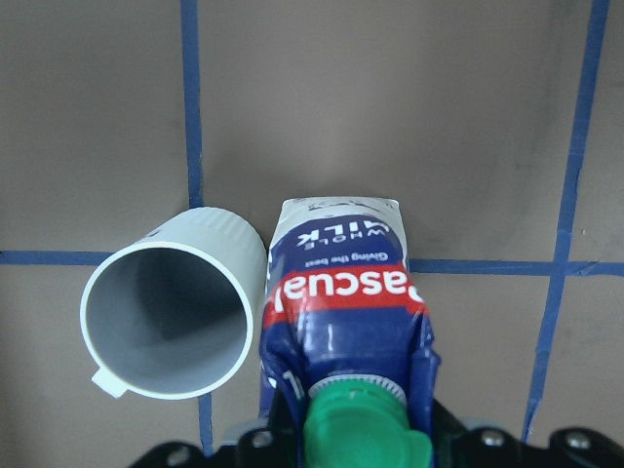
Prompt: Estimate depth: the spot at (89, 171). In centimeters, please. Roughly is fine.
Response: 30 cm

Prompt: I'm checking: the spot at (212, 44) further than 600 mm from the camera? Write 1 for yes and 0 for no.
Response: 0

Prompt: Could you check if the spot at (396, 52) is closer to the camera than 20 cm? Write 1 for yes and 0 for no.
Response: 0

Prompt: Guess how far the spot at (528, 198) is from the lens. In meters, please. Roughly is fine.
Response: 0.30 m

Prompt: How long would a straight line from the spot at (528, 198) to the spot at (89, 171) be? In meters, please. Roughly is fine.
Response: 0.29 m

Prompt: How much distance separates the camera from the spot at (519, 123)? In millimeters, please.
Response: 283 mm

